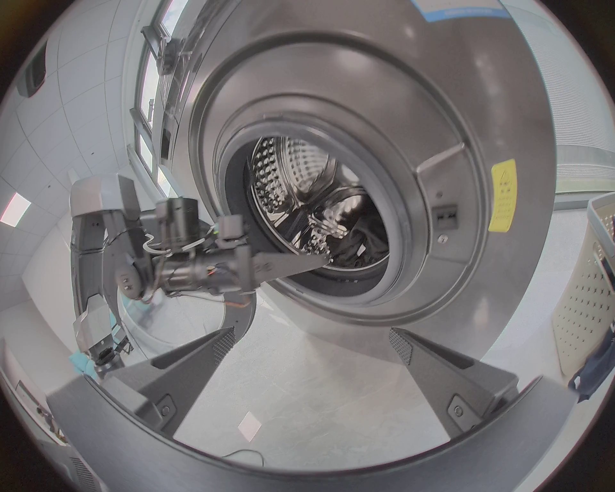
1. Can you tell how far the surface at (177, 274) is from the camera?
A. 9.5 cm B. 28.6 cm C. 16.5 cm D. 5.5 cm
C
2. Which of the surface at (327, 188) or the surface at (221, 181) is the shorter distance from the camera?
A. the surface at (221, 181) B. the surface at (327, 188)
A
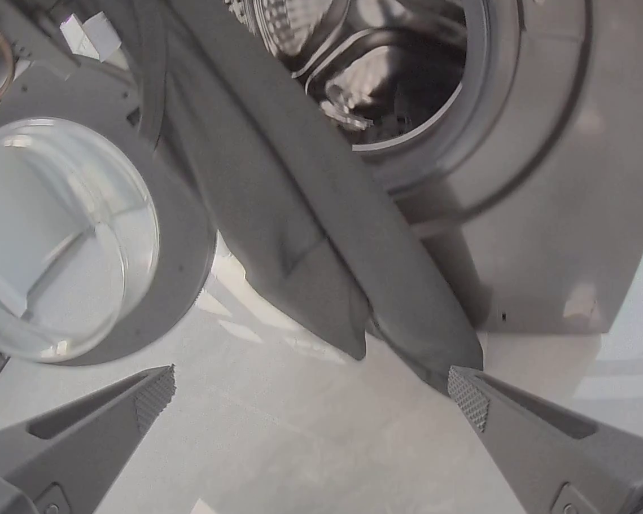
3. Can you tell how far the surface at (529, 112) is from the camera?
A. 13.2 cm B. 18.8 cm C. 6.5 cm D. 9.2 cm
B
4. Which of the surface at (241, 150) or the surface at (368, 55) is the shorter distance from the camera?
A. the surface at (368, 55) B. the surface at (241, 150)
B
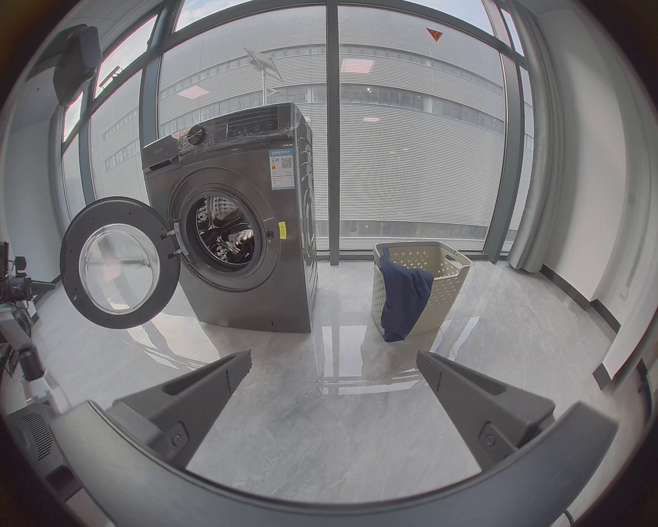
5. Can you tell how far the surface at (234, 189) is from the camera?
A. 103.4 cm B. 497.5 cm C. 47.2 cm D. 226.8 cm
C
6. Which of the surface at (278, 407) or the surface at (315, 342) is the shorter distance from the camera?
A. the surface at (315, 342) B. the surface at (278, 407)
B
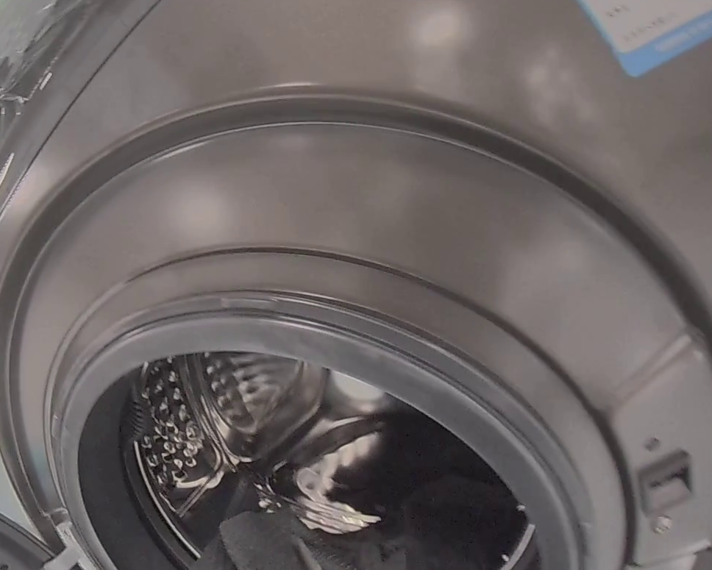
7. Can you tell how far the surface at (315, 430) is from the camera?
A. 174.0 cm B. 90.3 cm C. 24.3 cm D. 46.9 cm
D
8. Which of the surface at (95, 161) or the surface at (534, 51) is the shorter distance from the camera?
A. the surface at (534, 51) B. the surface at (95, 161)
A
